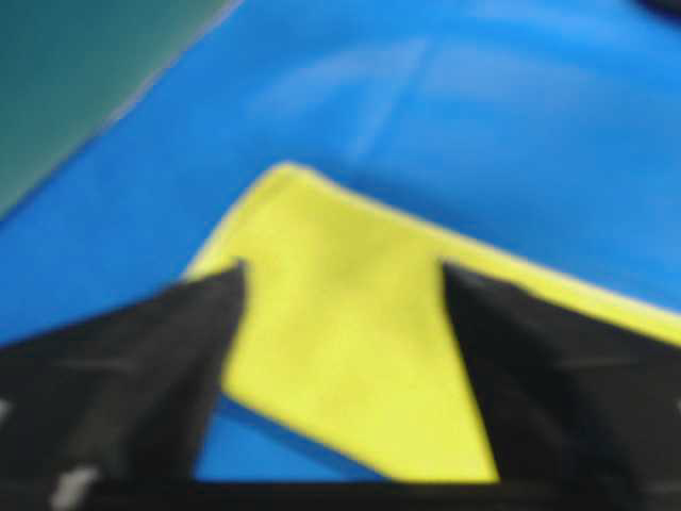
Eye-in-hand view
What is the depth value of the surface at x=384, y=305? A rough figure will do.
0.36 m
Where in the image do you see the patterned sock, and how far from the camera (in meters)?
No patterned sock in this image
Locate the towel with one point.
x=351, y=352
